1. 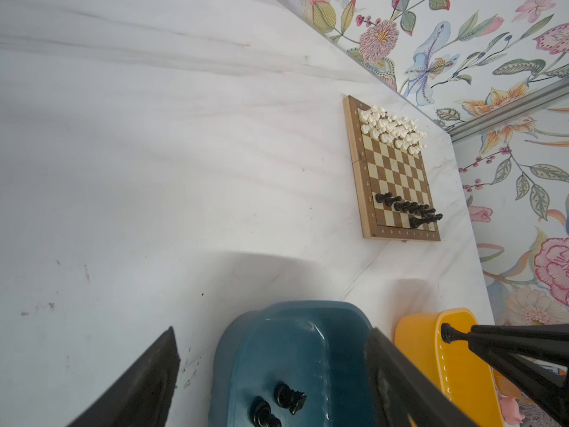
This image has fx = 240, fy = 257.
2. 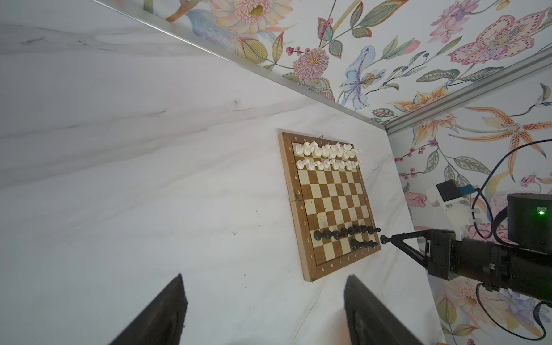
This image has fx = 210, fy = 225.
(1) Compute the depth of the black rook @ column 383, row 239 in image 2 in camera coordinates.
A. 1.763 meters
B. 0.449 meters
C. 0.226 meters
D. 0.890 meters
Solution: B. 0.449 meters
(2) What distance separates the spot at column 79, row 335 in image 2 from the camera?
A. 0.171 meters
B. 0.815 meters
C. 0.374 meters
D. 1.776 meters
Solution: A. 0.171 meters
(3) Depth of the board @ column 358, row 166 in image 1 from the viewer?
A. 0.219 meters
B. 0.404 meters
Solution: B. 0.404 meters
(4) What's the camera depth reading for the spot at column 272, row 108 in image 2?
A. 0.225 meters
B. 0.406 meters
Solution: B. 0.406 meters
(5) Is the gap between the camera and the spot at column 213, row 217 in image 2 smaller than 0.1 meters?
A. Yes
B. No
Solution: B. No
